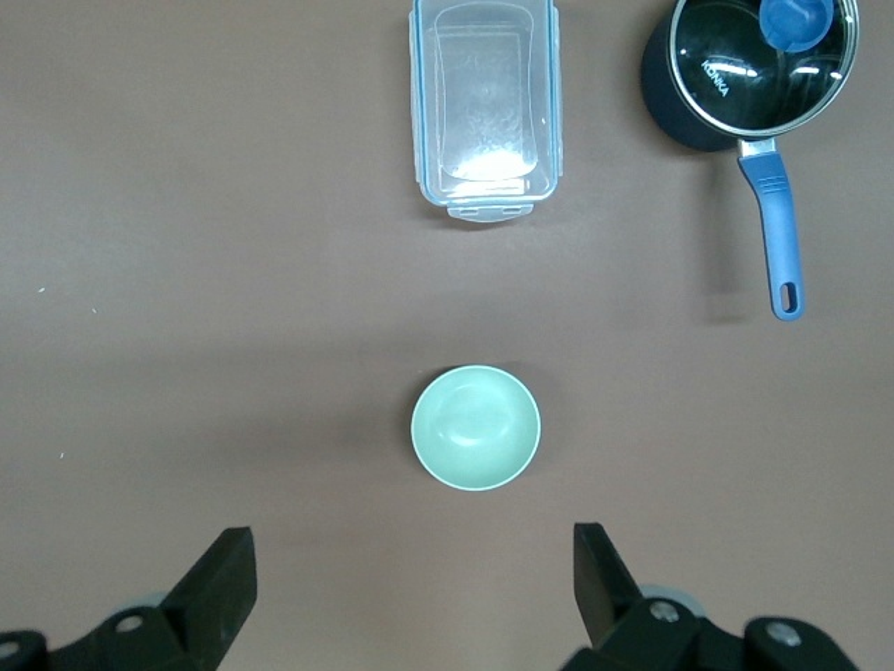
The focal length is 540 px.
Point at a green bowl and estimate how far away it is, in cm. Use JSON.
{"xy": [477, 415], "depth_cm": 60.6}
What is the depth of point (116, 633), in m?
0.100
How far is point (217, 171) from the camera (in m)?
0.572
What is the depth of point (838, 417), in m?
0.620
